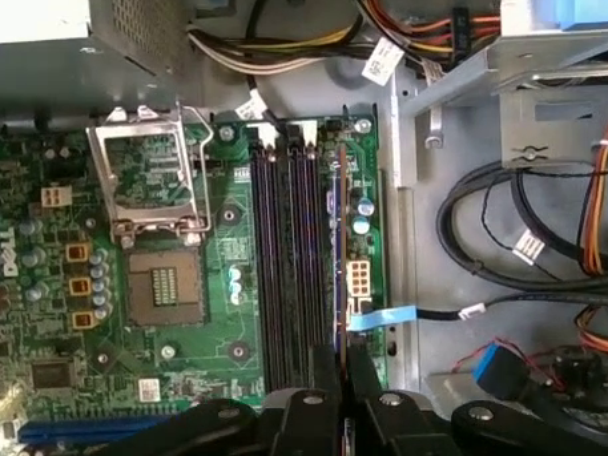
### Please determine how far apart the surface at 149,150 and the surface at 409,270 are. Report lengths in inches.
~6.2 inches

### Give an estimate of the distance between the surface at 153,347 and the surface at 89,243. Report lengths in inches.
~2.6 inches

### Is the gap between the camera and the surface at 153,347 smaller than 21 inches? Yes or no?
Yes

